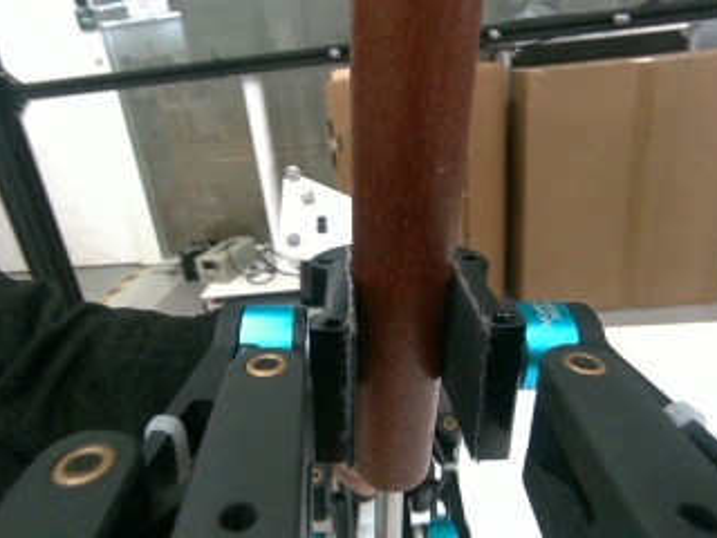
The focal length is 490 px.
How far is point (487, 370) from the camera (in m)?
0.077
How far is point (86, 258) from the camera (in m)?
3.027
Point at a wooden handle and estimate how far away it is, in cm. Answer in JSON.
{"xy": [415, 36], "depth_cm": 7.1}
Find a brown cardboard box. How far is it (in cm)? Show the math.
Location: (632, 128)
Edge pixels: (638, 59), (638, 305)
Span in pixels = 305 − 59 = 246 px
Physical span ≈ 89.5 cm
Depth = focal length × physical span / span in pixels = 490 × 89.5 / 246 = 178.3 cm
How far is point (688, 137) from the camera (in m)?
1.639
